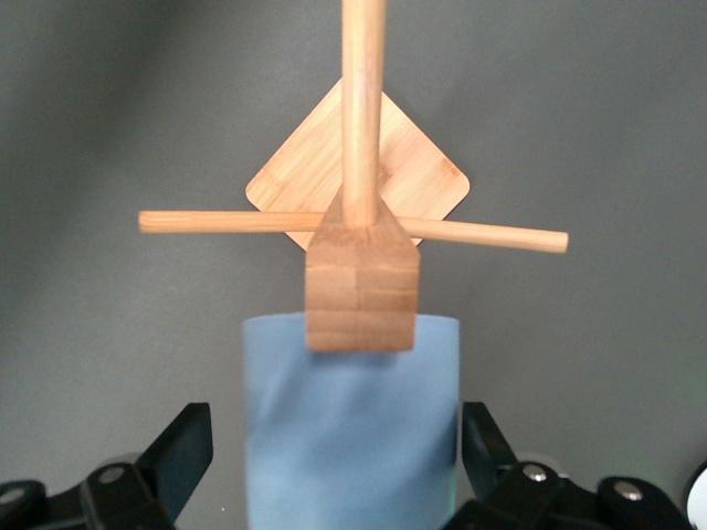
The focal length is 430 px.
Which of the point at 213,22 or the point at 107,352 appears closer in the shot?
the point at 213,22

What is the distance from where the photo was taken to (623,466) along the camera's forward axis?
0.506m

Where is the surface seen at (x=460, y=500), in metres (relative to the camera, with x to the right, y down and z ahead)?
(0.125, 0.284, 0.514)

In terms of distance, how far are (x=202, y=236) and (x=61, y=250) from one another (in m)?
0.151

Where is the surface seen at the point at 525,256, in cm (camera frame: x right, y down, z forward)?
(17.7, -1.0, 44.7)

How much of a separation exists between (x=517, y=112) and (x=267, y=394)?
38.9cm

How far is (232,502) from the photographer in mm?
516

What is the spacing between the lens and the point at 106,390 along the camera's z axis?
482 millimetres

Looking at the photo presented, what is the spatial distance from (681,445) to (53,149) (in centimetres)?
76.2

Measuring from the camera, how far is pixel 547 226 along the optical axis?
17.32 inches

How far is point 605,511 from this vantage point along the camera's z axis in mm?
93

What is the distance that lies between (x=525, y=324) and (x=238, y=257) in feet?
1.038

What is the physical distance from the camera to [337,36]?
15.69 inches

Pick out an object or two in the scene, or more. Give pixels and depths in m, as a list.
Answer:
- cup (348,443): 0.122 m

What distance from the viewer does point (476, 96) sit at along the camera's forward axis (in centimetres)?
41.1

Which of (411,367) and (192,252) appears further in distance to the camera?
(192,252)

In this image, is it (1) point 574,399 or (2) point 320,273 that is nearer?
(2) point 320,273

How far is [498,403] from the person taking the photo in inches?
19.15
